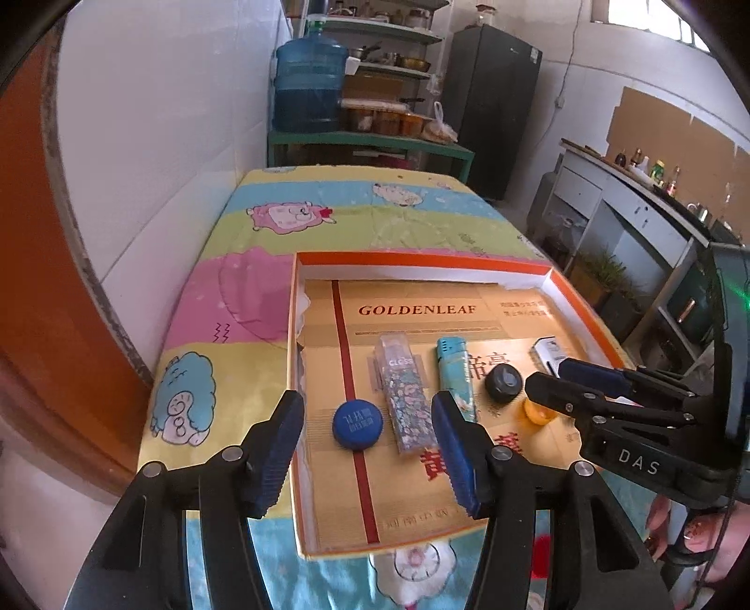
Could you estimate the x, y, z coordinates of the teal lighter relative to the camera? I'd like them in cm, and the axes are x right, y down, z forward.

[6.0, 2.0, 20.7]

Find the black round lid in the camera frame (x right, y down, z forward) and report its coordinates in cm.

[9.7, 4.6, 19.1]

